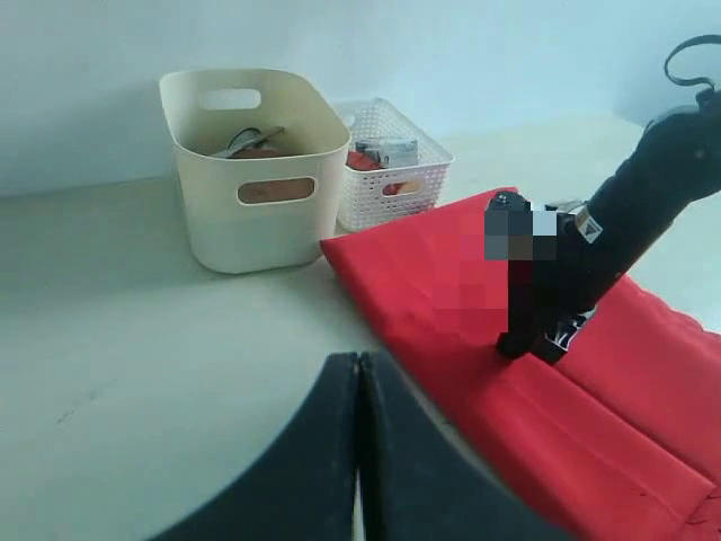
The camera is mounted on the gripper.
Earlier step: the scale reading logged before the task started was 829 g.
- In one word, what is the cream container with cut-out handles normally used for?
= Storage
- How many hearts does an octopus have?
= An octopus has three hearts.
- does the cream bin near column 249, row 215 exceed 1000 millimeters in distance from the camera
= no
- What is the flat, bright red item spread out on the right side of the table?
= It is a piece of red cloth.
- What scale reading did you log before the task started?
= The scale reading I logged was 829 g.
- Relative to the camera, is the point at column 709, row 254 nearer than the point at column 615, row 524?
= no
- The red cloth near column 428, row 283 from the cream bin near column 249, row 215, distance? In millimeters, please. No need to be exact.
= 204
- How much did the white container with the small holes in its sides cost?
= I can't tell what it cost from the photo.
